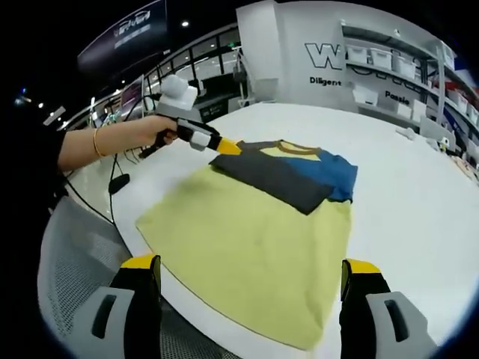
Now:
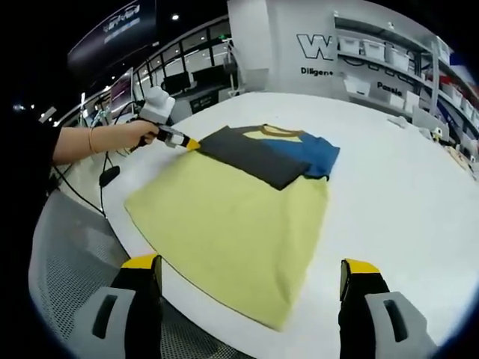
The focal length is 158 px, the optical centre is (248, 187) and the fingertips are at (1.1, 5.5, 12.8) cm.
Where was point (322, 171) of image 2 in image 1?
[345, 194]
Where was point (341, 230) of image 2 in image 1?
[362, 253]
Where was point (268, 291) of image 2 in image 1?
[297, 317]
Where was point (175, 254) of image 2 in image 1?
[195, 278]
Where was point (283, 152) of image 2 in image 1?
[303, 172]
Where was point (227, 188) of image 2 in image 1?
[249, 209]
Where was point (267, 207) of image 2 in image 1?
[294, 233]
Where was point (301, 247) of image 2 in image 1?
[330, 275]
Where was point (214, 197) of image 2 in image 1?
[235, 219]
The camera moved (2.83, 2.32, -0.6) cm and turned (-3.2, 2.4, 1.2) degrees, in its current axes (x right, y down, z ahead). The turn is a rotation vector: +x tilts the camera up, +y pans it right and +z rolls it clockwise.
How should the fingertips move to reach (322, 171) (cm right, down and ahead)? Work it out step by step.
Match in image 1: (345, 194)
Lens distortion: too large to triangulate
Depth by eye ≈ 27.5 cm
Right of the camera ≈ 13.9 cm
Down from the camera ≈ -2.9 cm
From the fingertips = (right, down, depth) − fingertips = (13.9, -2.9, 27.5) − (1.1, 5.5, 12.8) = (12.8, -8.4, 14.7) cm
Between the fingers? no
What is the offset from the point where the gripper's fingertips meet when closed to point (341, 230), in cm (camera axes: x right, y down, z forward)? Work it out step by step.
Match in image 1: (362, 253)
Lens distortion: too large to triangulate
Depth by eye ≈ 18.6 cm
Right of the camera ≈ 12.9 cm
Down from the camera ≈ 6.1 cm
From the fingertips = (right, down, depth) − fingertips = (12.9, 6.1, 18.6) − (1.1, 5.5, 12.8) = (11.8, 0.6, 5.8) cm
Between the fingers? no
